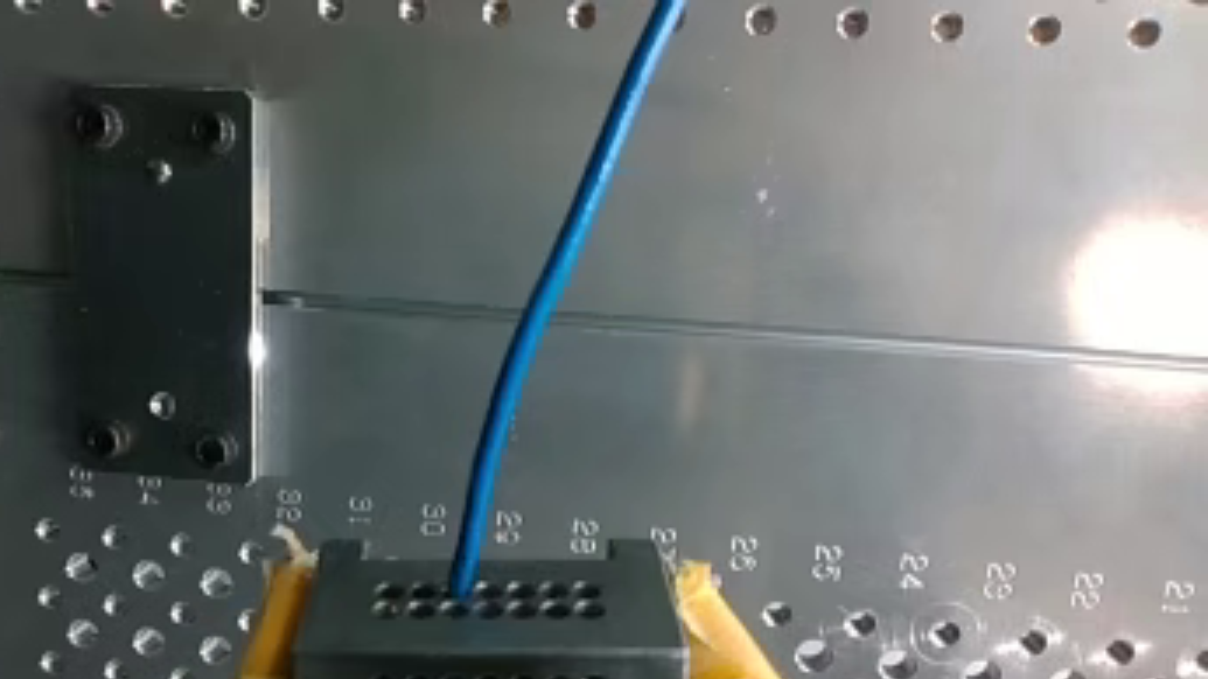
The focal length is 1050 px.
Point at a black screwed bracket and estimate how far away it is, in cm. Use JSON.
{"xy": [159, 285], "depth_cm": 27.3}
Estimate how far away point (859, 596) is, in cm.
26.3
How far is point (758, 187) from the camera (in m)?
0.246
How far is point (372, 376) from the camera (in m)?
0.272
